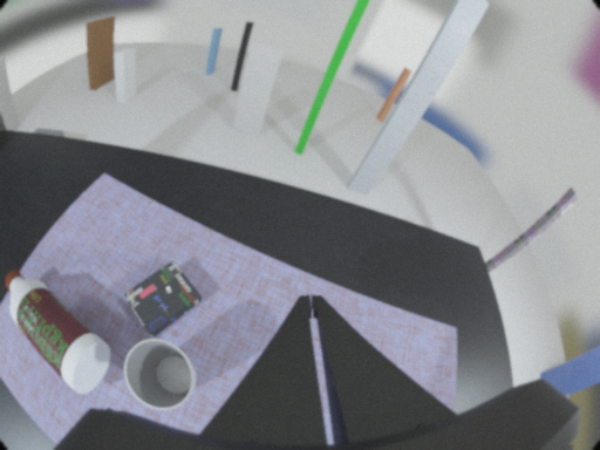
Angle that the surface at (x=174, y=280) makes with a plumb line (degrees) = 90
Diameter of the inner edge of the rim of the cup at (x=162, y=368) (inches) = 2
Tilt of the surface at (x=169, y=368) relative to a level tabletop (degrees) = 0
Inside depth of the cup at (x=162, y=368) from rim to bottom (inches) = 3
